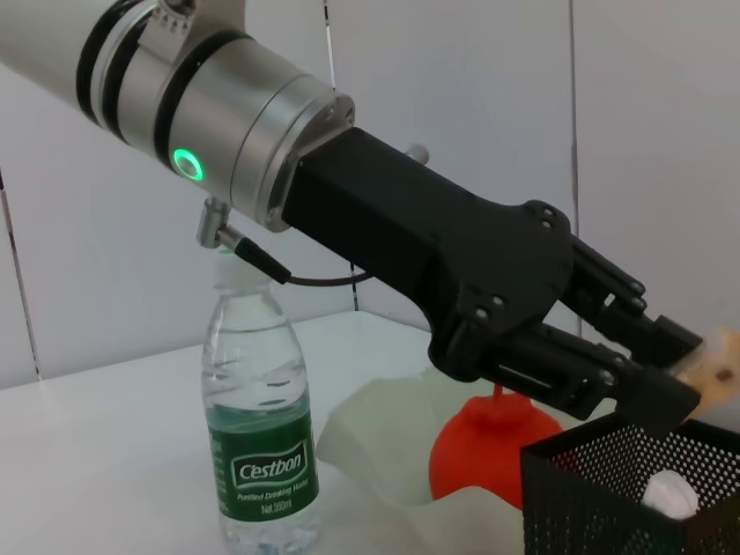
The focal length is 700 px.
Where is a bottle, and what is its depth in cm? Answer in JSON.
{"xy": [256, 384], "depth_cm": 38.5}
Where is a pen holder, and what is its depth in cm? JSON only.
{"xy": [563, 491], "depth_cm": 25.5}
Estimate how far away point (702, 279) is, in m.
0.531
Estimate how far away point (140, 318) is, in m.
0.852
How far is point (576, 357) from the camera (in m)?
0.222
